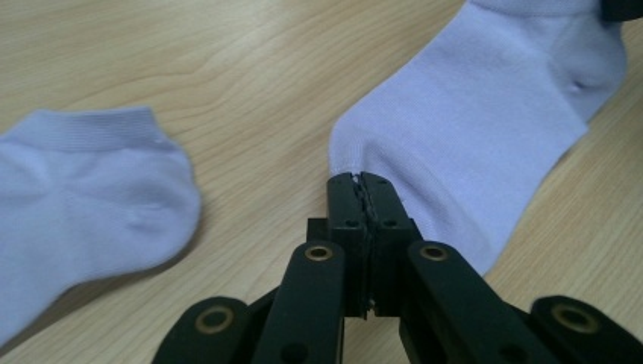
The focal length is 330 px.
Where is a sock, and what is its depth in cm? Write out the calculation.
Location: (463, 129)
Edge pixels: (418, 54), (560, 154)
Span in pixels = sqrt((560 - 418)^2 + (154 - 54)^2) = 174 px
True span ≈ 8.6 cm
Distance = focal length * true span / span in pixels = 330 * 8.6 / 174 = 16.3 cm
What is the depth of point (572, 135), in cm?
16.4
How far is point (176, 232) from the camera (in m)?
0.124
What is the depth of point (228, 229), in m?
0.132
